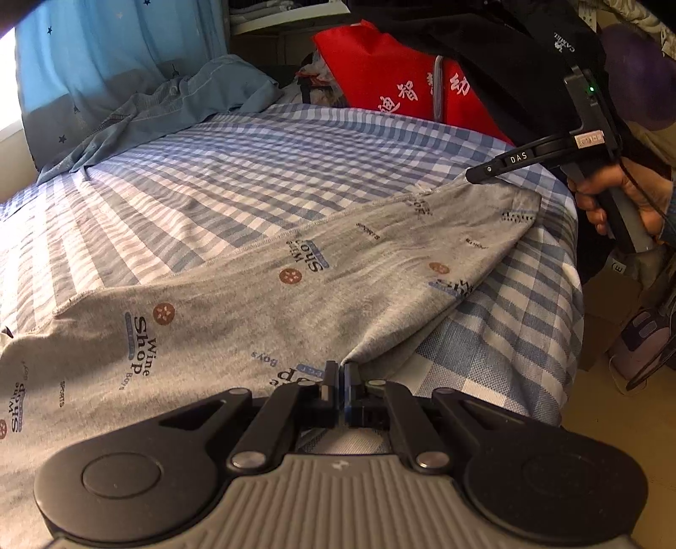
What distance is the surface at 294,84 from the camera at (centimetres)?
91.0 cm.
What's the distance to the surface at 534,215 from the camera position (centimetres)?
29.6 cm.
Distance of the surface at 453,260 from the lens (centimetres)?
24.7 cm.
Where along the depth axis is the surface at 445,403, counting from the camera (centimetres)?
8.4 cm.
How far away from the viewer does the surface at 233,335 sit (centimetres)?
19.4 cm.
